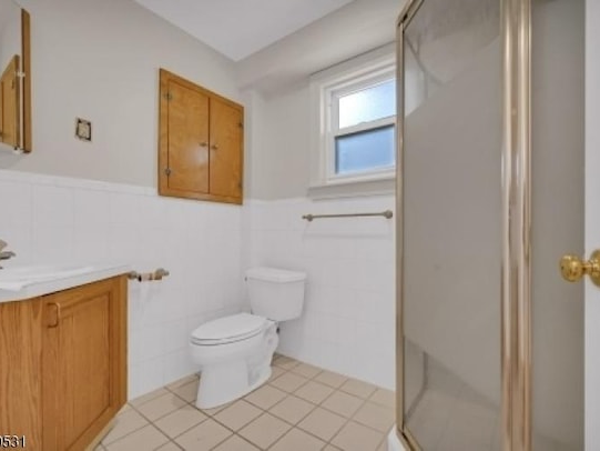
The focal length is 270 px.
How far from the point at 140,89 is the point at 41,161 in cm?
66

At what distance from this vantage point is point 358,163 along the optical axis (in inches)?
73.7

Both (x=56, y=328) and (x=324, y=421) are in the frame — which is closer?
(x=56, y=328)

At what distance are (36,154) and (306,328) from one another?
5.82ft

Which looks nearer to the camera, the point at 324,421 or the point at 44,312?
the point at 44,312

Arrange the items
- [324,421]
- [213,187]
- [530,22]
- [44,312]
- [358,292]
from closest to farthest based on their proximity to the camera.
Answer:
1. [530,22]
2. [44,312]
3. [324,421]
4. [358,292]
5. [213,187]

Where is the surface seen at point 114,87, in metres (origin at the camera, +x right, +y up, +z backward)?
(-1.02, 0.77, -1.62)

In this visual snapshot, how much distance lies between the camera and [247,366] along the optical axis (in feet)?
5.49

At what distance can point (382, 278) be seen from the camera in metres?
1.63

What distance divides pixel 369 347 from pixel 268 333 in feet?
2.17

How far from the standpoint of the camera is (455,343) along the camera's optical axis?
0.71m

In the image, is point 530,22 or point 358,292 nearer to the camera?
point 530,22

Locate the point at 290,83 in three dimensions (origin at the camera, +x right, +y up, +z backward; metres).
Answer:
(-0.06, 1.10, -2.15)

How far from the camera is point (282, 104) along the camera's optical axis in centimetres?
222

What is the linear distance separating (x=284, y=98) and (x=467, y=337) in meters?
2.08

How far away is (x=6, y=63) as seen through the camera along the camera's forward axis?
1.26 meters

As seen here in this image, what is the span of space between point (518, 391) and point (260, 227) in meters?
1.94

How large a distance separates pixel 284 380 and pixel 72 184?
1.61m

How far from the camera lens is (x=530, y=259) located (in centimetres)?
51

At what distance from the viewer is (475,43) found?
2.20 feet

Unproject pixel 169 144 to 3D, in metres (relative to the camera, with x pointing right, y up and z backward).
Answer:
(-0.82, 0.51, -1.82)

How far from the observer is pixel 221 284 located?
208cm

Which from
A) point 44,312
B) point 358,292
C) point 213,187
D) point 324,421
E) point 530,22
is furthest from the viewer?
point 213,187
